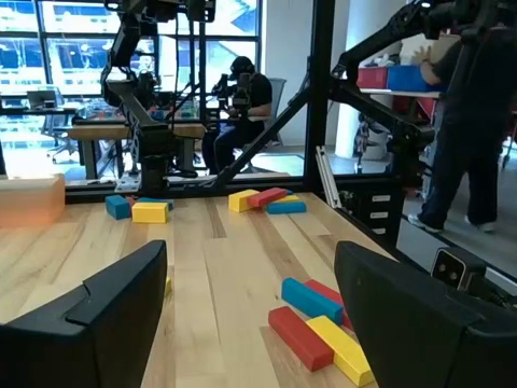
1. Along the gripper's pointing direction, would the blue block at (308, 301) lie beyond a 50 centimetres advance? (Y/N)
N
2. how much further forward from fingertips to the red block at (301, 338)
16.4 centimetres
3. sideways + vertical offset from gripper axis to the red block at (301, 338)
right: 6.3 centimetres; down: 17.9 centimetres
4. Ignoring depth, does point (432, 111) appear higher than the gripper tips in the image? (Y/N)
Y
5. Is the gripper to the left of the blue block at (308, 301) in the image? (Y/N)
Y
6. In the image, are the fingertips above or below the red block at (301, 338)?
above
